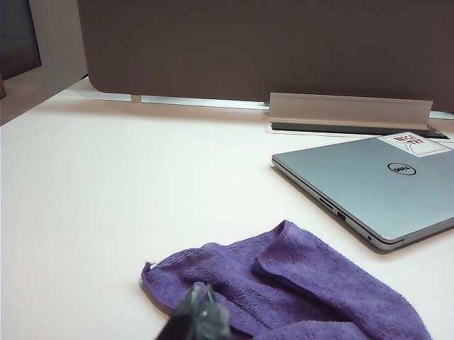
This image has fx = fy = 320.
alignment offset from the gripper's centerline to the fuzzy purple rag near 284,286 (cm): right: 5.5; down: 15.5
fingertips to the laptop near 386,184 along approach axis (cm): 31.9
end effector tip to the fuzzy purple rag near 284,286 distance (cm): 21.7
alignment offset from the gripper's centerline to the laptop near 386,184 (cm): right: 21.9; down: 15.4
